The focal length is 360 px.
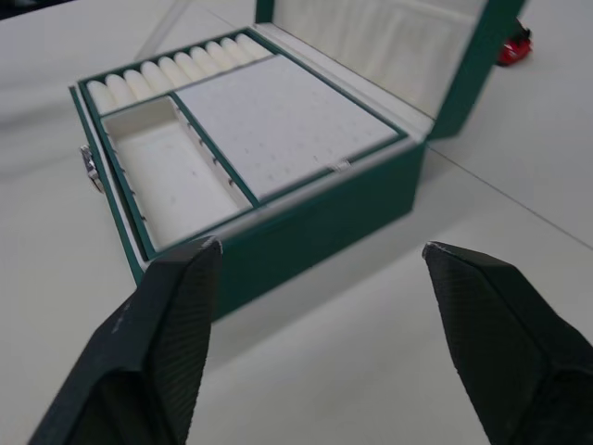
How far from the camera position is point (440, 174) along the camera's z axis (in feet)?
0.888

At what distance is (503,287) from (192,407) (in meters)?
0.066

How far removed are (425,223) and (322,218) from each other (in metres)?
0.085

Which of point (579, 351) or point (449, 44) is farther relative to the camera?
point (449, 44)

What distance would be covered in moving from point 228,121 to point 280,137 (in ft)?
0.134

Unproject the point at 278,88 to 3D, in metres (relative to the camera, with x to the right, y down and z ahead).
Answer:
(-0.012, -0.096, 0.259)

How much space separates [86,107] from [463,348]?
28.6cm

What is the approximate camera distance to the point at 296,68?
27.6cm

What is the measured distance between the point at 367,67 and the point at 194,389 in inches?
10.60

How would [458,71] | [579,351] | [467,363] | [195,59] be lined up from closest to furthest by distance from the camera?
[579,351] < [467,363] < [458,71] < [195,59]

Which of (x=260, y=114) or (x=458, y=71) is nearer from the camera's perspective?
(x=458, y=71)

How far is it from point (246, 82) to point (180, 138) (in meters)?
0.066

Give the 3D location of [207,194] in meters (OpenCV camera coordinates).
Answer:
(-0.052, -0.016, 0.214)

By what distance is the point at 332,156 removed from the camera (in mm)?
204

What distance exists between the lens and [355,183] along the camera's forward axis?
7.87 inches

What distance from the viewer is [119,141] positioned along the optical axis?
0.263m

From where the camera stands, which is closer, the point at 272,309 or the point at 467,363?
the point at 467,363

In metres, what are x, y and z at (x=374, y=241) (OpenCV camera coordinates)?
(0.052, 0.013, 0.239)

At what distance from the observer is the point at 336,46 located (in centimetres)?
29.9

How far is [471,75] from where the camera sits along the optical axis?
0.660ft

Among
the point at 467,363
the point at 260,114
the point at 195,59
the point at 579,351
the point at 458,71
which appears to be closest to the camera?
the point at 579,351

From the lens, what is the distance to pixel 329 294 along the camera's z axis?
0.216 meters

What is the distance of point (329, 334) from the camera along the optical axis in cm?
19.9
